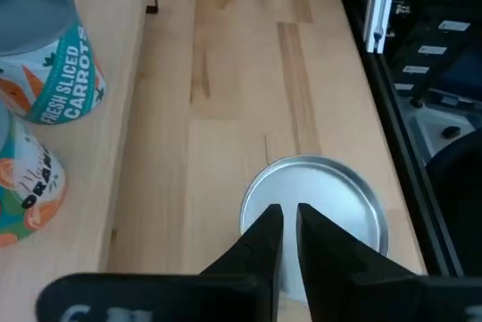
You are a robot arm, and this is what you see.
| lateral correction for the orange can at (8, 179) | left |
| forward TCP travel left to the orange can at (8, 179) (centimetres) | 1.8 |
